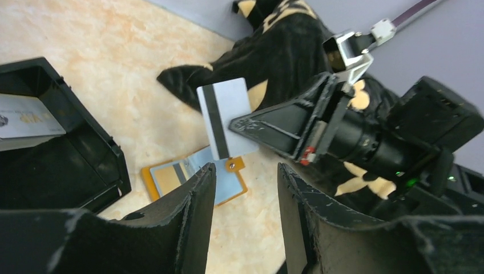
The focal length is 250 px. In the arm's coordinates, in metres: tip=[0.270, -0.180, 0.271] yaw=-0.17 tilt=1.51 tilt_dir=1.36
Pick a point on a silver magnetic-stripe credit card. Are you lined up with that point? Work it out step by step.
Silver magnetic-stripe credit card: at (225, 117)
Where the gripper would land, going straight down: (123, 244)
Offset right in the image ≈ 0.030 m
Offset up in the image ≈ 0.110 m
Image right, in the arm's axes = (cos(yaw), sin(yaw)) = (cos(-0.17), sin(-0.17)) = (0.986, -0.169)
Image up, in the arm's axes = (-sin(yaw), cos(yaw)) = (0.169, 0.986)
Move = offset right * image right + offset up * image up = 0.030 * (0.986, -0.169) + 0.110 * (0.169, 0.986) = (0.048, 0.103) m
New position = tip + move = (0.270, -0.180) + (0.048, 0.103) = (0.318, -0.077) m
Length of the move = sqrt(0.048^2 + 0.103^2) = 0.114 m
Lined up (within 0.02 m)? 0.114 >= 0.02, so no
